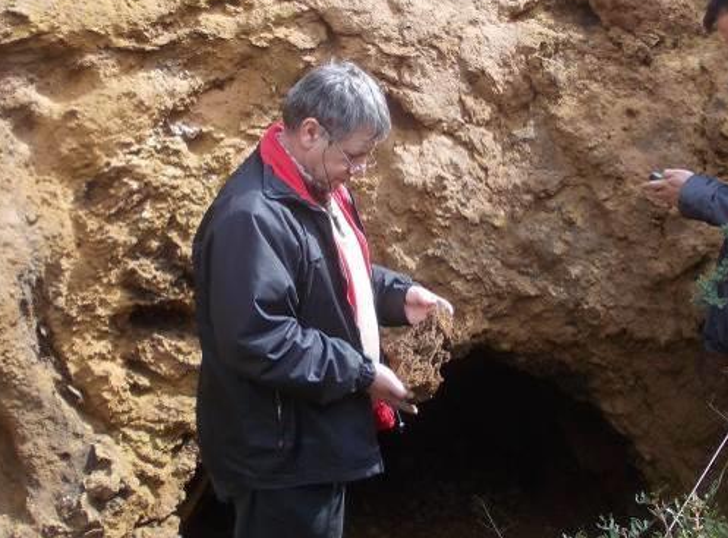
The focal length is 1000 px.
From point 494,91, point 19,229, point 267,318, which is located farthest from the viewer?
point 494,91

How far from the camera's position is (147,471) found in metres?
3.11

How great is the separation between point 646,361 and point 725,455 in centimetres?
47

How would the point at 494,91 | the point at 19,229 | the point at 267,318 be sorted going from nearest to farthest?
the point at 267,318
the point at 19,229
the point at 494,91

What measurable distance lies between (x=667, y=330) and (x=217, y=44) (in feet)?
6.18

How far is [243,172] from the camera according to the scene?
2.50m

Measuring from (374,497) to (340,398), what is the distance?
2.45m

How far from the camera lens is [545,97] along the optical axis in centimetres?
358

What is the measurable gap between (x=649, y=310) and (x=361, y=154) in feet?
5.22

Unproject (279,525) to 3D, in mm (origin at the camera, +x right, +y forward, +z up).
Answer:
(-210, 2537, -634)

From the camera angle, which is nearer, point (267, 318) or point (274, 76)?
point (267, 318)

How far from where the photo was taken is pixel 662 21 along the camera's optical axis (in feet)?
11.9

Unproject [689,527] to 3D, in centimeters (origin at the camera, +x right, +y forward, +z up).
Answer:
(77, 241, -61)

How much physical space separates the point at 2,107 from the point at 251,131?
30.0 inches

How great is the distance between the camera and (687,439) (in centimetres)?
380

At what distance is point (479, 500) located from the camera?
4.74 m

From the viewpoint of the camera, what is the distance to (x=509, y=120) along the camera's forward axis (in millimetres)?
3564

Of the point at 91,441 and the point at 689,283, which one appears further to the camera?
the point at 689,283

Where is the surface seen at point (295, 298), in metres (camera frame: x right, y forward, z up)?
(-0.17, 2.44, -0.07)

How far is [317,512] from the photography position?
8.42 ft

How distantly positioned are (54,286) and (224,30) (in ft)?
3.17

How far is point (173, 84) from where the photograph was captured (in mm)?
3151

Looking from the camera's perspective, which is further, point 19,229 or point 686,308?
point 686,308
